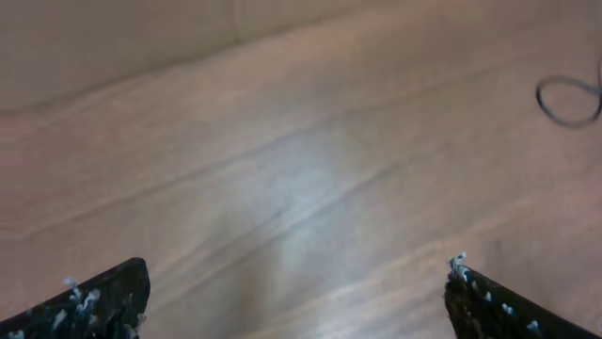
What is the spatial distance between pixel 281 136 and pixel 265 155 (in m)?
0.037

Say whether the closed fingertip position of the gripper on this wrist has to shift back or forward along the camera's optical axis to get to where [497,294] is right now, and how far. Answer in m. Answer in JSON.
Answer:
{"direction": "back", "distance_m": 0.022}

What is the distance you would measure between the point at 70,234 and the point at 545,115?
0.701 meters

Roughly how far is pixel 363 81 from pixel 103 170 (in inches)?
15.18

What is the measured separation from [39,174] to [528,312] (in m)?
0.511

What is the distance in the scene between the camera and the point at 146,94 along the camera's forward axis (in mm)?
431

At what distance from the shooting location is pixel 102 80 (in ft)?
1.382

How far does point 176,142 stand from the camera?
41.8 centimetres

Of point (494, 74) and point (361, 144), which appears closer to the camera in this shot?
point (361, 144)

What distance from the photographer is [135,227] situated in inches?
15.28

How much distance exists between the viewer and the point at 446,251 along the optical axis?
412 mm

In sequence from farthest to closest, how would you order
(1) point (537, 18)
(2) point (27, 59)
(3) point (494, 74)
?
(1) point (537, 18)
(3) point (494, 74)
(2) point (27, 59)

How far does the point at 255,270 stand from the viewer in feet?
1.271

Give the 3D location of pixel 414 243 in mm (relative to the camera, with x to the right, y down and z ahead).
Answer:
(152, 99, 412)

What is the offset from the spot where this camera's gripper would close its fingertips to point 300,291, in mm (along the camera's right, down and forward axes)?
(-1, 120, 291)

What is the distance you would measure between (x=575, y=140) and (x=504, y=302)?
1.823ft

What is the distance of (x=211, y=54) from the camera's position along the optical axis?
1.490 ft

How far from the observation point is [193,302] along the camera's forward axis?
37.3 centimetres

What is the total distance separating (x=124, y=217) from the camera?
0.390 m

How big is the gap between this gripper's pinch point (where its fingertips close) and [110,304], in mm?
51

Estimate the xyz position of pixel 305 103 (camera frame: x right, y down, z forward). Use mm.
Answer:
(5, -98, 448)

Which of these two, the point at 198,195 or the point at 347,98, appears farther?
the point at 347,98

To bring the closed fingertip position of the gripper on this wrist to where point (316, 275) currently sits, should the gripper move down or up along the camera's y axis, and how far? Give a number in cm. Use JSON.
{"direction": "down", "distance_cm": 10.1}

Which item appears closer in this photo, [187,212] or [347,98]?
[187,212]

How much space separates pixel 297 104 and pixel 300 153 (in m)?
0.074

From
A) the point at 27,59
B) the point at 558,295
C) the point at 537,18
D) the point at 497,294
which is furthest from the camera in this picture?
the point at 537,18

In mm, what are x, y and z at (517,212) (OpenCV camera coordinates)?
(310, 61, 434)
